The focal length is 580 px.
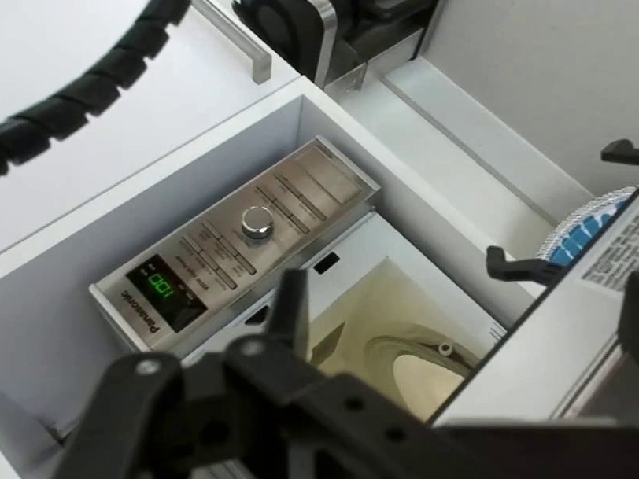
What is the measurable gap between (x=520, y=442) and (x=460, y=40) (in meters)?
1.05

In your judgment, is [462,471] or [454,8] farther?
[454,8]

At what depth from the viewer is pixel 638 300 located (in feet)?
0.48

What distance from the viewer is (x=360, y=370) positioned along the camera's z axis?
72.6 centimetres

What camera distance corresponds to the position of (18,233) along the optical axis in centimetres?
49.4

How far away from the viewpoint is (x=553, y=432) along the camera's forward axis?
0.312ft

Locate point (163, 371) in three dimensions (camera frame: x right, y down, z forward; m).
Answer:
(-0.029, 0.025, 0.109)

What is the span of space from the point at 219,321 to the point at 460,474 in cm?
42.7

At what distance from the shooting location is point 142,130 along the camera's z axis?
1.847ft

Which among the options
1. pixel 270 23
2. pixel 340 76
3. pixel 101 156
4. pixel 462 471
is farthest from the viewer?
pixel 340 76

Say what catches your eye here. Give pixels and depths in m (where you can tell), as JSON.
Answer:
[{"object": "white plate", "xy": [428, 380], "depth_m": 0.596}, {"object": "black ribbed cable", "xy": [59, 115]}]

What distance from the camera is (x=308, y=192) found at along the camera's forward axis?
547 millimetres

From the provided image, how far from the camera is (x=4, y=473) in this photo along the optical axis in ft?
1.27

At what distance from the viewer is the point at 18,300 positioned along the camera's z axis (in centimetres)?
48.4

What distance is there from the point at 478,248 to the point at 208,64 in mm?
342

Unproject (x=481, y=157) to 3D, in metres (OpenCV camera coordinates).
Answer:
(0.296, -0.150, 1.039)

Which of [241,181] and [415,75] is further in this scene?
[415,75]

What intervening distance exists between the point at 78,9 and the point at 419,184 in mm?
416
